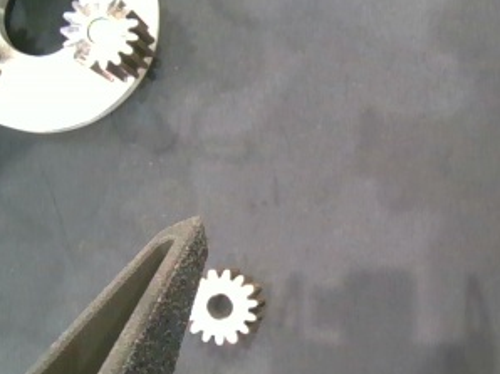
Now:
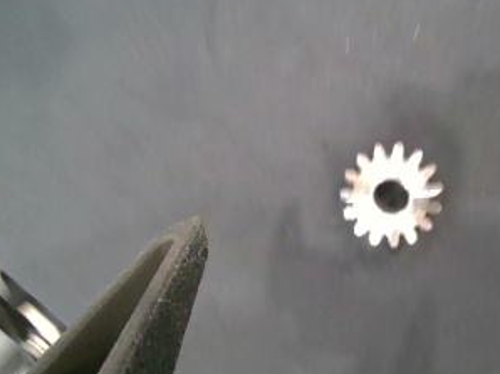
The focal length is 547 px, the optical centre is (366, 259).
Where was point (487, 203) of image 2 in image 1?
[300, 288]
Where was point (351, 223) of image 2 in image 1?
[210, 338]
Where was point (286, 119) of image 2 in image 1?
hidden
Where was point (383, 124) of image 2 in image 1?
[207, 260]
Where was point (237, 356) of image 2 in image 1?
out of view
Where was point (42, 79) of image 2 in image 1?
out of view
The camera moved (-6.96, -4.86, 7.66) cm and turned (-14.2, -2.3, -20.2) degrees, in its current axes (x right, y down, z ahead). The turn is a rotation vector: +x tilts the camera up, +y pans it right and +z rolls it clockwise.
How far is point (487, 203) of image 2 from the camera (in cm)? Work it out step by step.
Same point in image 1: (300, 288)
Lens distortion: small
With the camera's turn undone = (300, 288) rotated by (14.2, 2.3, 20.2) degrees = (339, 133)
Disparity in x = 339 - 487 = -148 px
Pixels from centre = 339 - 366 = -27 px
Depth = (focal length · move right - pixels from centre · move ahead) / disparity = (547 · (-6.96) - (-27) · 7.66) / (-148) = (-3807.12 - (-206.82)) / (-148) = -3600.3 / (-148) = 24.3 cm
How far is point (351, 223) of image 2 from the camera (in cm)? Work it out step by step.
Same point in image 1: (210, 338)
Lens distortion: small
With the camera's turn undone = (210, 338) rotated by (14.2, 2.3, 20.2) degrees = (238, 150)
Disparity in x = 238 - 351 = -113 px
Pixels from centre = 238 - 366 = -128 px
Depth = (focal length · move right - pixels from centre · move ahead) / disparity = (547 · (-6.96) - (-128) · 7.66) / (-113) = (-3807.12 - (-980.48)) / (-113) = -2826.64 / (-113) = 25.0 cm
